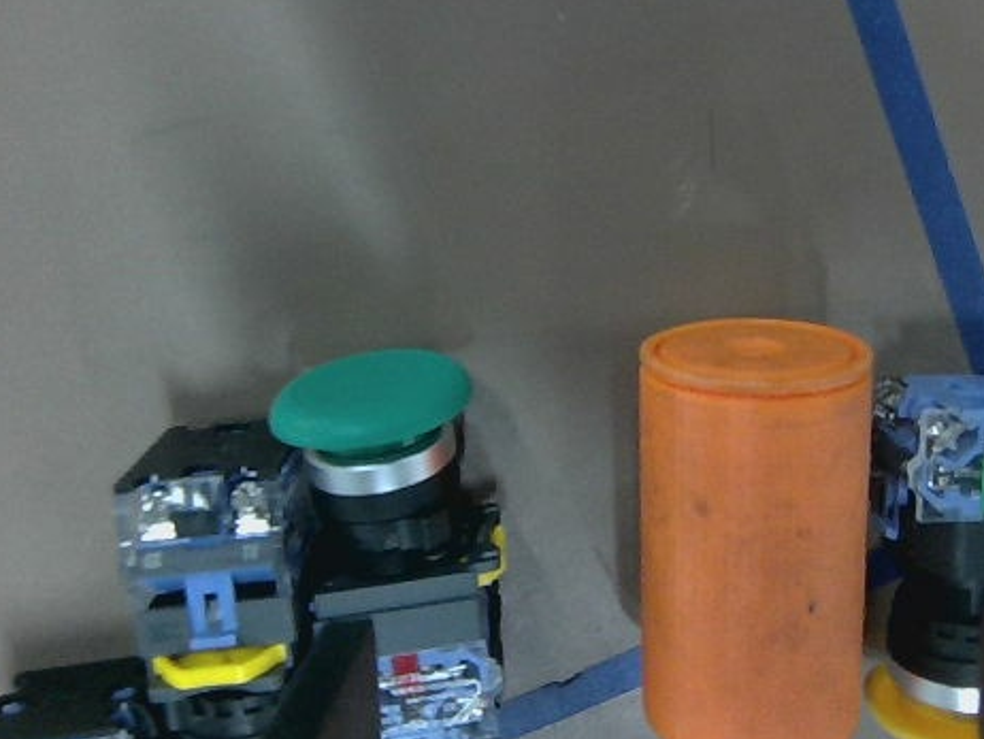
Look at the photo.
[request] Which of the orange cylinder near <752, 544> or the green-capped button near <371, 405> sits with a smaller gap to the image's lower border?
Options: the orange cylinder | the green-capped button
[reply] the orange cylinder
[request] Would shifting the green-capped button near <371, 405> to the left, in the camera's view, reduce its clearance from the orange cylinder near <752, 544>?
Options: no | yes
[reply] no
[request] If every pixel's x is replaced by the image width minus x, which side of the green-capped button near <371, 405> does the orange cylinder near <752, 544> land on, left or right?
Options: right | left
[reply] left
